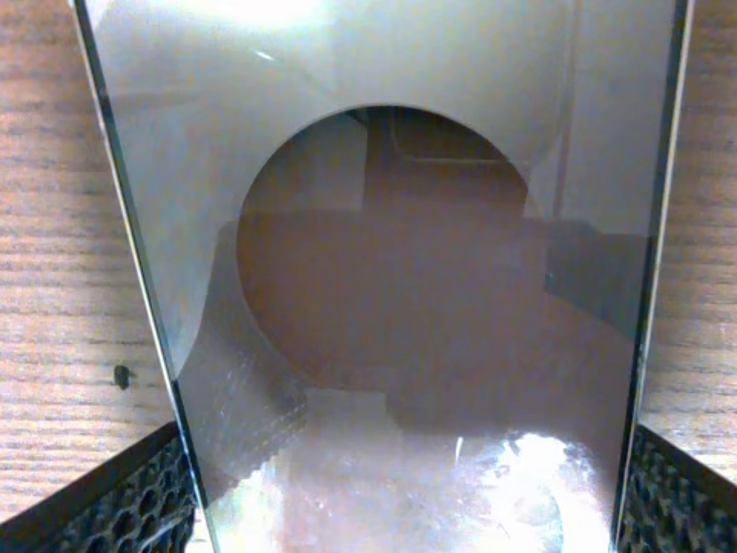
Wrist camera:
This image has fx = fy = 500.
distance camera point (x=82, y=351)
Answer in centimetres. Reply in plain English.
Roughly 9.5 centimeters.

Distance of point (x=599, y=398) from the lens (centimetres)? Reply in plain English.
8.9 centimeters, roughly.

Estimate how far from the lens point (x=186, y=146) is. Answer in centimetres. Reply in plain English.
It's about 8.0 centimeters away.

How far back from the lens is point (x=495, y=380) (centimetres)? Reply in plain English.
Maybe 8.9 centimeters.

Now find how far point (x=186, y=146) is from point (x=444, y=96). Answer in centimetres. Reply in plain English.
4.1 centimeters or so.

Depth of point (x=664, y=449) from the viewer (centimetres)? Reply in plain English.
It's roughly 7.9 centimeters from the lens.

